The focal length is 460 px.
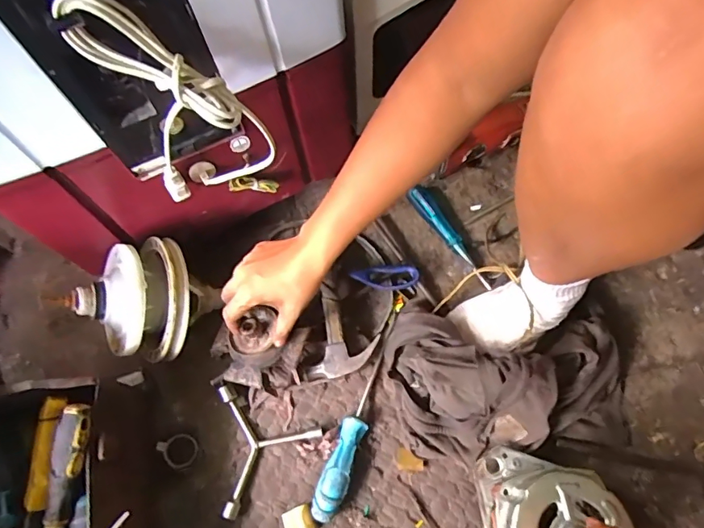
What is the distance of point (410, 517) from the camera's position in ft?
1.631

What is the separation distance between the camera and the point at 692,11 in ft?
0.526

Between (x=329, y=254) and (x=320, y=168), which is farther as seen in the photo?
(x=320, y=168)

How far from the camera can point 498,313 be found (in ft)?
1.826

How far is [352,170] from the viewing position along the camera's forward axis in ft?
1.432

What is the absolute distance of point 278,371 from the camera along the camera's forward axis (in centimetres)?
56.0

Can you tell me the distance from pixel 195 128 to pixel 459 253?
0.364 metres

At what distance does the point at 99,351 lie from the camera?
595mm

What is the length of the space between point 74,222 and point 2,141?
121mm

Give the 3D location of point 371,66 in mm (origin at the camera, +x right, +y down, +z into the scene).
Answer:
(25, -254, 607)

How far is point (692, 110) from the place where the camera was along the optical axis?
0.554 ft

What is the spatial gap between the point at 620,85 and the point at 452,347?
0.375 metres

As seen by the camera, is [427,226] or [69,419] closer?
[69,419]

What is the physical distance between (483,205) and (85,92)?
1.640 feet

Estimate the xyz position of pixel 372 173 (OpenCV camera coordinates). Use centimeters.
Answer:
(2.0, -8.2, 42.7)

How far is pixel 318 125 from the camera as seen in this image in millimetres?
569

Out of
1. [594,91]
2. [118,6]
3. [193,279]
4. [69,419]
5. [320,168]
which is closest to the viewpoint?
[594,91]

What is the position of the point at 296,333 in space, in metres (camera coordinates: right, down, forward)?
(-0.065, 0.082, 0.543)

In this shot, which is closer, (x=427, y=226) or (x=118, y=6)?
(x=118, y=6)

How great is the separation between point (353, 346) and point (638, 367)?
36.1 cm

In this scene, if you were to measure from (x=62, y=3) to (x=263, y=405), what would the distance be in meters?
0.421

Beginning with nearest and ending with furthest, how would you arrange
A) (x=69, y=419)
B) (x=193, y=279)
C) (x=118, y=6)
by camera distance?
(x=118, y=6), (x=69, y=419), (x=193, y=279)

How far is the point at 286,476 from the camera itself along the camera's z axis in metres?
0.517
